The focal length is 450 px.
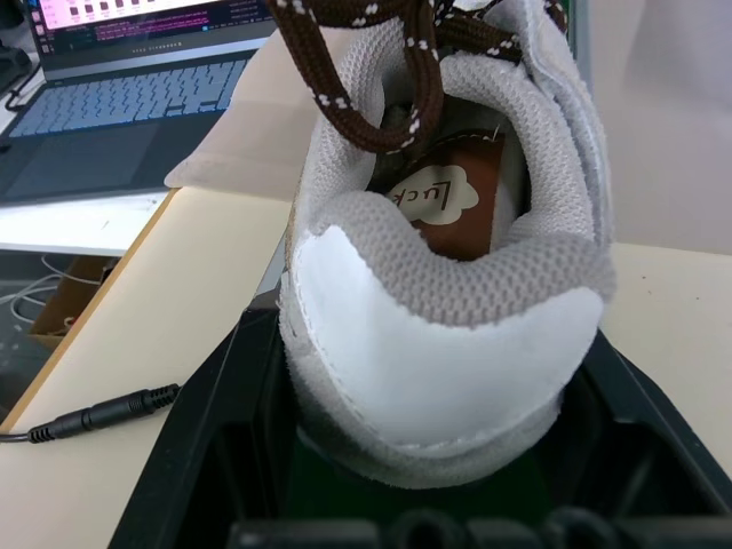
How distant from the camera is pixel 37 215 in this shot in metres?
0.40

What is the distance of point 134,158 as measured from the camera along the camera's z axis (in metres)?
0.41

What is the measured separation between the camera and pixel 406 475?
0.07 metres

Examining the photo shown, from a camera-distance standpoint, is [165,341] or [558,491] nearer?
[558,491]

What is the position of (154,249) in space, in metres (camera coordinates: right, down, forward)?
(-0.116, -0.014, 0.249)

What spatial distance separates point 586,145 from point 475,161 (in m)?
0.02

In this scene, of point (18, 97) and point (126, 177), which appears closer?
point (126, 177)

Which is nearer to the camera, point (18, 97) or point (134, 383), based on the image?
point (134, 383)

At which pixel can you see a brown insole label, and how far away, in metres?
(440,200), 0.086 metres

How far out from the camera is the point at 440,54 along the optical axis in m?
0.08

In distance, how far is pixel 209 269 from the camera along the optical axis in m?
0.23

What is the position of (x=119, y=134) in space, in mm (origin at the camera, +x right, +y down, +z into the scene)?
(-238, -139, 437)

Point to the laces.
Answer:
(328, 89)

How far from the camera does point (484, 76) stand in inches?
3.06

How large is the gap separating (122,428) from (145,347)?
0.04 m

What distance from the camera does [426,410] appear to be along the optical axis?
0.188 ft

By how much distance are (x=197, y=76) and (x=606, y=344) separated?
20.34 inches

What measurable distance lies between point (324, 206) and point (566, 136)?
41 mm

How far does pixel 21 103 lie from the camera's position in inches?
20.31
